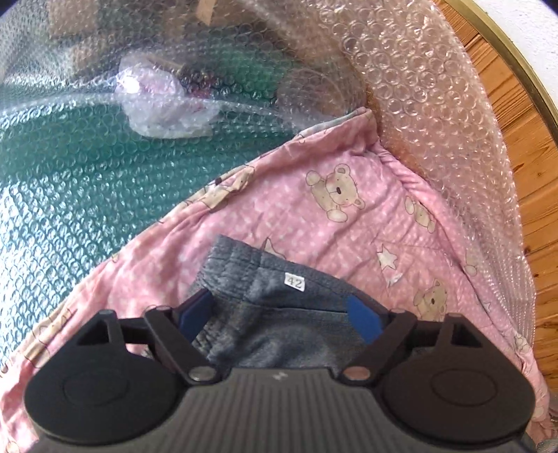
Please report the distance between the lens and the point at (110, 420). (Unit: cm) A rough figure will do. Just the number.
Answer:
4
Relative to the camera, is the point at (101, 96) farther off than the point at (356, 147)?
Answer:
No
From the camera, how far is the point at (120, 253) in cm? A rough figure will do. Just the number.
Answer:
16
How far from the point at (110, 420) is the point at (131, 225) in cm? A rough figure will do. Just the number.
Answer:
16
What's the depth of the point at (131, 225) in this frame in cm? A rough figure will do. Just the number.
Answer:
17
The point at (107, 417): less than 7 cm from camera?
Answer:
Yes
